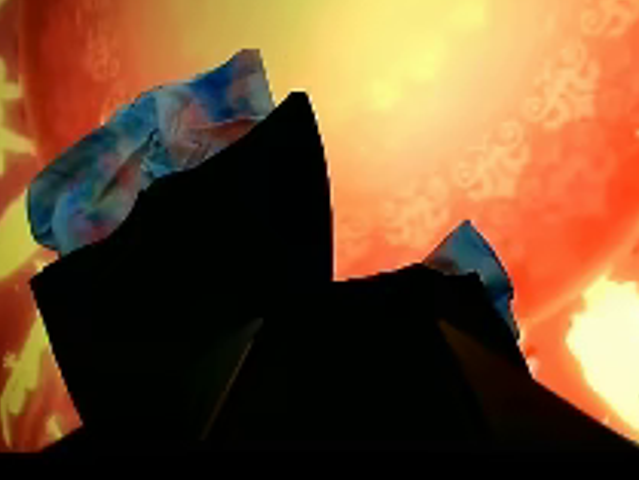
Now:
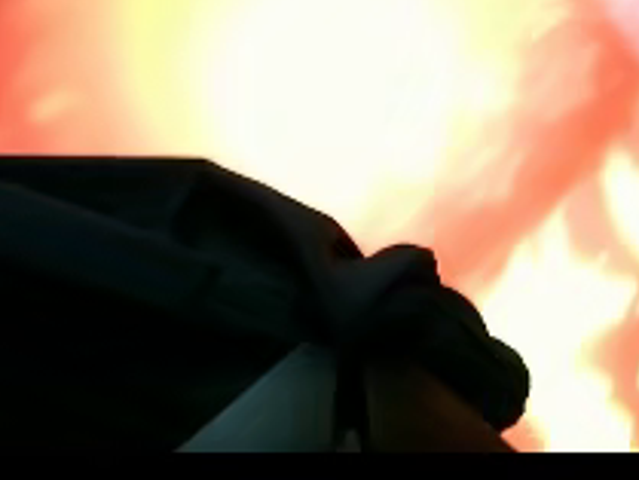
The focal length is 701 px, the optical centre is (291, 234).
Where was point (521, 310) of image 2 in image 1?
[623, 355]
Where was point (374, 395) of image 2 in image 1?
on the gripper
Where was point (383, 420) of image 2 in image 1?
on the gripper
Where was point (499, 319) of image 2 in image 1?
[597, 364]
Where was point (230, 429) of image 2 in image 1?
on the gripper
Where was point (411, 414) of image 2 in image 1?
on the gripper
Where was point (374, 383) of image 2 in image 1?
on the gripper
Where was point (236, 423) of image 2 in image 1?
on the gripper
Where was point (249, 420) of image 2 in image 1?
on the gripper
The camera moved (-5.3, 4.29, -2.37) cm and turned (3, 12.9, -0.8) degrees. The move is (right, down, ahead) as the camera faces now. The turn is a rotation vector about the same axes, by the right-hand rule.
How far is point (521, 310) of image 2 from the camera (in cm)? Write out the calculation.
Match in image 1: (623, 355)
Lens distortion: small
Corrected for the turn = (623, 355) rotated by (-3, -12.9, 0.8) degrees = (446, 386)
Shift in y = 386 - 310 = 76 px
Pixels from centre = 386 - 234 = 152 px
Depth = (focal length * move down - pixels from centre * move ahead) / shift = (701 * 4.29 - 152 * (-2.37)) / 76 = (3007.29 - (-360.24)) / 76 = 3367.53 / 76 = 44.3 cm
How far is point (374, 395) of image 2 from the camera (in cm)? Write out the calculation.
Match in image 1: it moves with the camera, so can't triangulate
Depth by eye: about 12.5 cm
